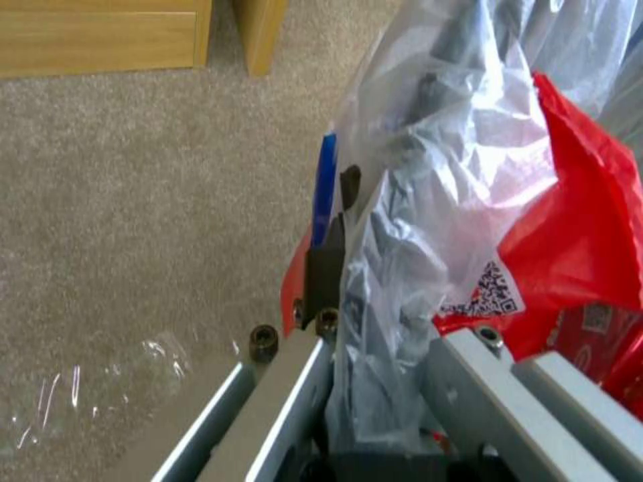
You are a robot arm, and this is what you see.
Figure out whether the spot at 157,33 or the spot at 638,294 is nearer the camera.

The spot at 638,294.

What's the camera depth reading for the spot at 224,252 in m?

0.390 m.

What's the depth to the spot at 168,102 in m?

0.405 m.

